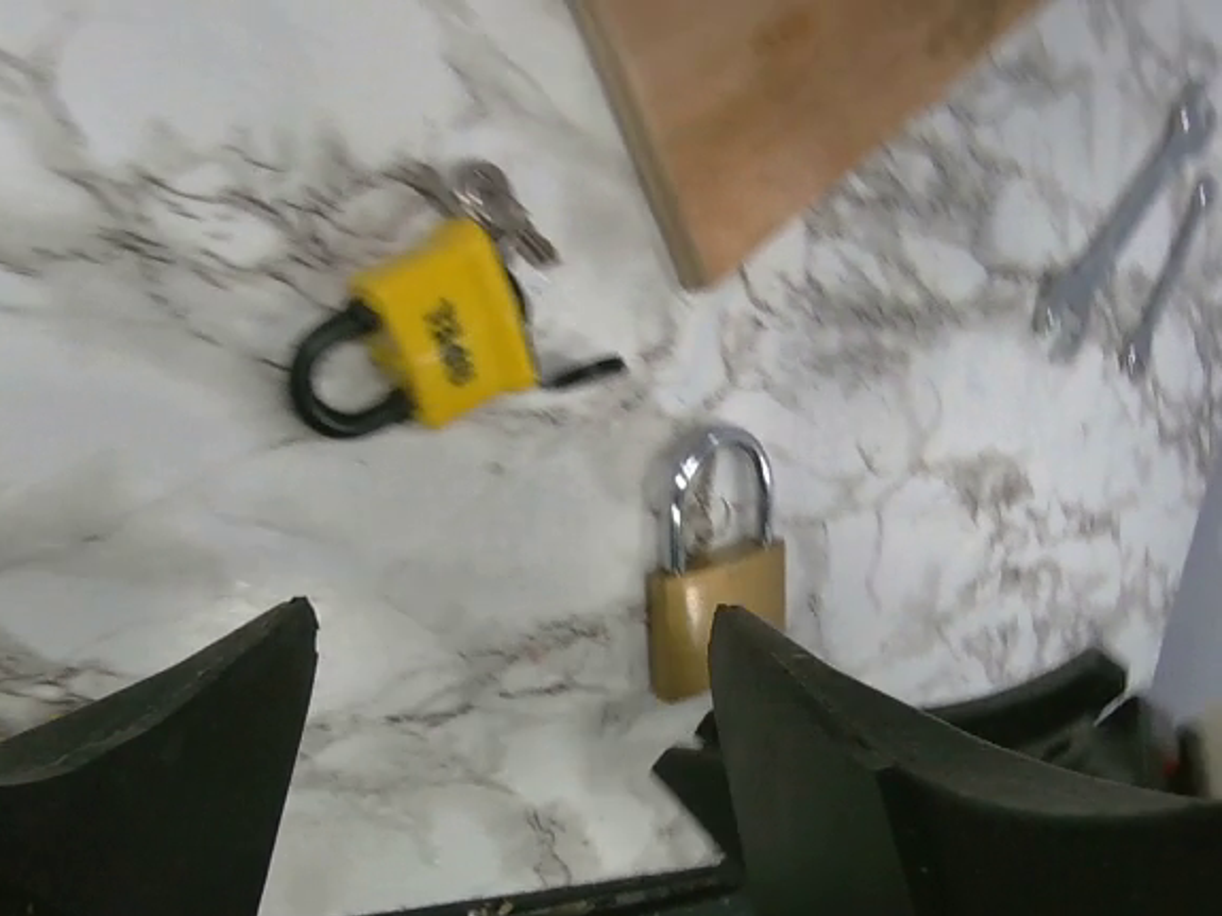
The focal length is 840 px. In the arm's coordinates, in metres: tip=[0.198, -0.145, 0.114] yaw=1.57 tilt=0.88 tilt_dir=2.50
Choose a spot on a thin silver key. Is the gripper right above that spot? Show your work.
Thin silver key: pixel (483, 190)
Spot straight below the gripper: (303, 525)
Gap right in the image ≈ 0.058 m
Gap up in the image ≈ 0.094 m
Image right, in the arm's axes = (cos(yaw), sin(yaw)) = (cos(1.57), sin(1.57)) = (0.001, 1.000)
Image up, in the arm's axes = (-sin(yaw), cos(yaw)) = (-1.000, 0.001)
Move = gap right · image right + gap up · image up = 0.058 · (0.001, 1.000) + 0.094 · (-1.000, 0.001) = (-0.094, 0.058) m
Target = tip + move = (0.198, -0.145) + (-0.094, 0.058) = (0.104, -0.087) m
Distance to move = √((-0.094)² + 0.058²) = 0.110 m
Lined up (within 0.02 m)? 0.110 ≥ 0.02, so no
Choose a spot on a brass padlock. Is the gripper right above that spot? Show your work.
Brass padlock: pixel (747, 572)
Spot straight below the gripper: (303, 525)
Gap right in the image ≈ 0.166 m
Gap up in the image ≈ -0.036 m
Image right, in the arm's axes = (cos(yaw), sin(yaw)) = (cos(1.57), sin(1.57)) = (0.001, 1.000)
Image up, in the arm's axes = (-sin(yaw), cos(yaw)) = (-1.000, 0.001)
Move = gap right · image right + gap up · image up = 0.166 · (0.001, 1.000) + (-0.036) · (-1.000, 0.001) = (0.036, 0.166) m
Target = tip + move = (0.198, -0.145) + (0.036, 0.166) = (0.234, 0.021) m
Distance to move = √(0.036² + 0.166²) = 0.170 m
Lined up (within 0.02 m)? 0.170 ≥ 0.02, so no
